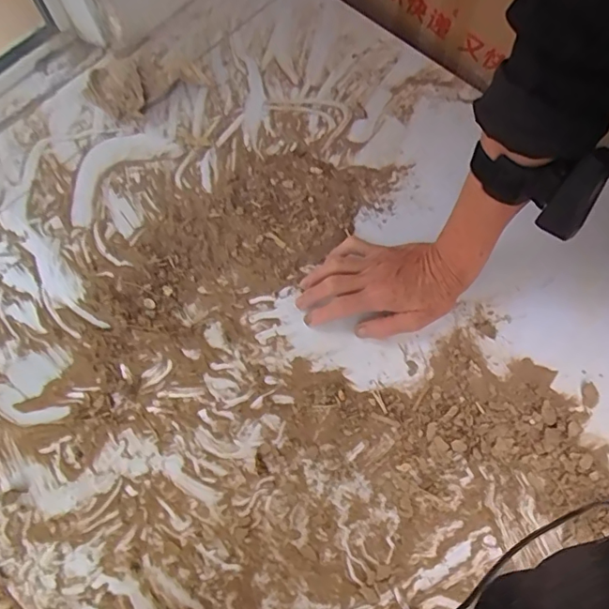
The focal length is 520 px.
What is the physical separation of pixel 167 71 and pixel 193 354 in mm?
325

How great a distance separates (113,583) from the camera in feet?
1.41

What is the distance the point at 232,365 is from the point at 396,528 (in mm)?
210

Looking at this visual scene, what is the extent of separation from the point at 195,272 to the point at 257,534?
256 mm

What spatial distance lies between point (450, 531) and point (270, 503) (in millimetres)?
158

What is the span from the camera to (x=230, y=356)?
1.651ft

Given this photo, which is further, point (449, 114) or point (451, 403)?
point (449, 114)

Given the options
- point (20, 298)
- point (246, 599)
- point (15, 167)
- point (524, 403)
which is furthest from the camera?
point (15, 167)

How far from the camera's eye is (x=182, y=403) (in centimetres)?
48.8

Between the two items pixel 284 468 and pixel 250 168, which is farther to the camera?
pixel 250 168

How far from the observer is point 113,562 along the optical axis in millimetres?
436

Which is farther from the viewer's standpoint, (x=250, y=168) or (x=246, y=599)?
(x=250, y=168)

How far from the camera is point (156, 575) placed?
430mm

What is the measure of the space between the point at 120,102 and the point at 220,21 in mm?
166

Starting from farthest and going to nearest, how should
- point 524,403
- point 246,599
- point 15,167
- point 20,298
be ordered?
point 15,167
point 20,298
point 524,403
point 246,599

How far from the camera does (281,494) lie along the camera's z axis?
45.1cm

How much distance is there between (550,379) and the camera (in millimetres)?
477

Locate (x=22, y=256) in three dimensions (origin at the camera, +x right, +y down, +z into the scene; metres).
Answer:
(-0.279, -0.046, 0.552)

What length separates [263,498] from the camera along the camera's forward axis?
0.45 metres

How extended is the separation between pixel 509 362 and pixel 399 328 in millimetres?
113

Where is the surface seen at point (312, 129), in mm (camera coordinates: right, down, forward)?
(11, -194, 602)

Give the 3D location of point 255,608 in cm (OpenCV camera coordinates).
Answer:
(-4.0, 24.9, 41.6)

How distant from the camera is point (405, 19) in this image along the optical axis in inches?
26.28
